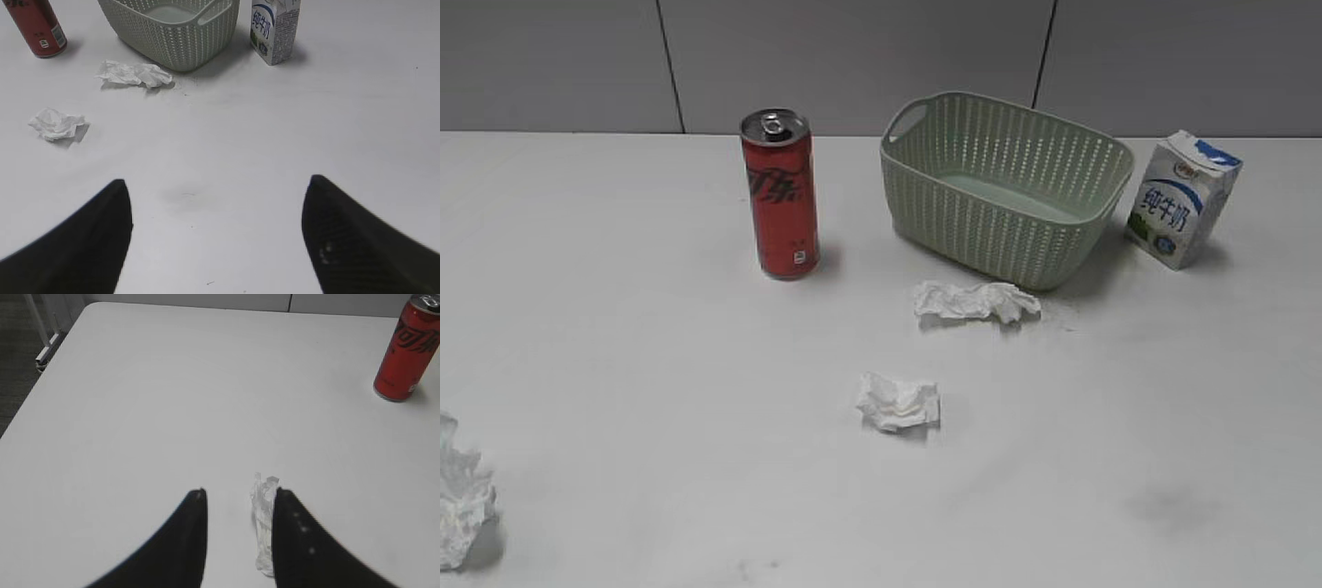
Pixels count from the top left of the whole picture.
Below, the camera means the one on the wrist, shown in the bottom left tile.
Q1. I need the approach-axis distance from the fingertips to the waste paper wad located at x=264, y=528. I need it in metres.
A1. 0.212 m forward.

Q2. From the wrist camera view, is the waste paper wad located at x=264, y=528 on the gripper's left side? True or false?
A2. False

